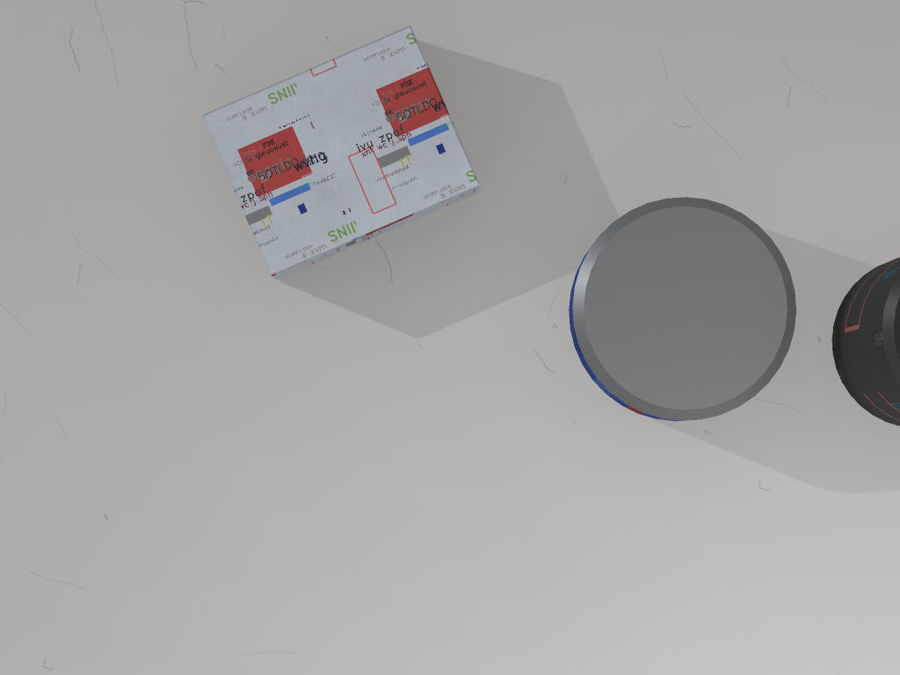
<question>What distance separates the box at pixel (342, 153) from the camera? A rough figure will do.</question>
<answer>87 cm</answer>
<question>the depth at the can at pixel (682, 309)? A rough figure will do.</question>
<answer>87 cm</answer>
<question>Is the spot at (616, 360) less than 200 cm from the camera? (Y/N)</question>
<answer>Y</answer>
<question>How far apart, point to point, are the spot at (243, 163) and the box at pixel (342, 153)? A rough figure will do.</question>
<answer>4 cm</answer>
